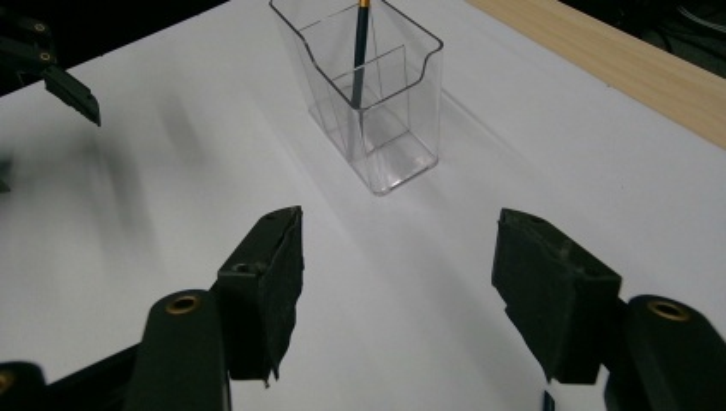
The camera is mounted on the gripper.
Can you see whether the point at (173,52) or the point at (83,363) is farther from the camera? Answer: The point at (173,52) sits farther back.
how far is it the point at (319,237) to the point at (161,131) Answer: Best guess: 21.4 centimetres.
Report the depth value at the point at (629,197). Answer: It's 25.3 centimetres away.
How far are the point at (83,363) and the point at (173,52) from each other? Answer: ~34.5 centimetres
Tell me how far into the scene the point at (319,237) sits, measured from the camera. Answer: Approximately 27.3 centimetres.
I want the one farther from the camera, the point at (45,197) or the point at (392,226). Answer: It's the point at (45,197).
